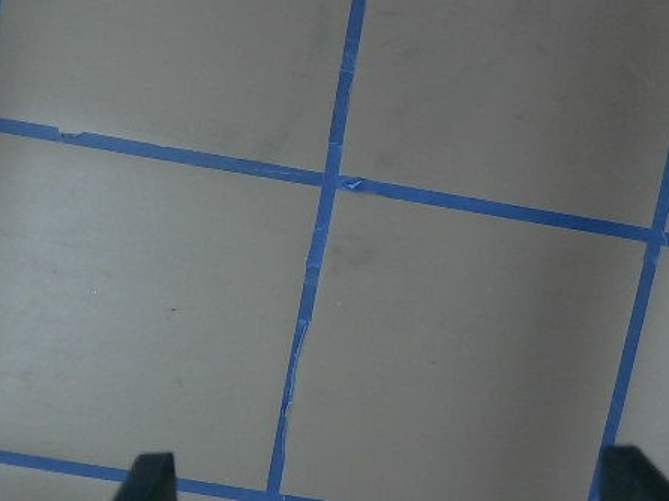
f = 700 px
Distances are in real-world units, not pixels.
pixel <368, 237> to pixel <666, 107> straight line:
22.9 cm
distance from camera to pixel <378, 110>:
47.9 cm
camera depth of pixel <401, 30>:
47.2 cm
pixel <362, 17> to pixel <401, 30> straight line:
2.8 cm
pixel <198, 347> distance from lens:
49.8 cm
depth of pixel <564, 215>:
49.5 cm
